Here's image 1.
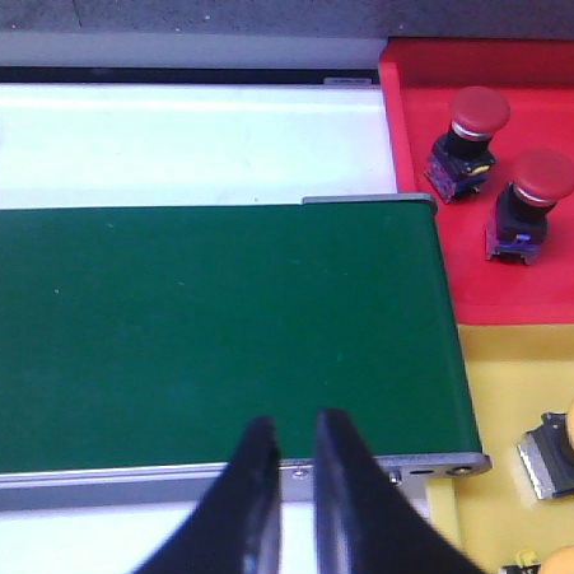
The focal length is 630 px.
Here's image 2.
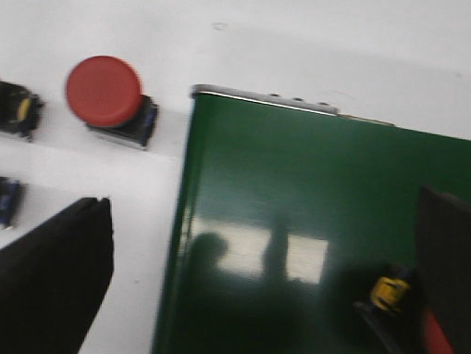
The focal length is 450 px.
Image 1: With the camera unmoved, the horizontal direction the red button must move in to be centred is left.
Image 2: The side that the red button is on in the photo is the left.
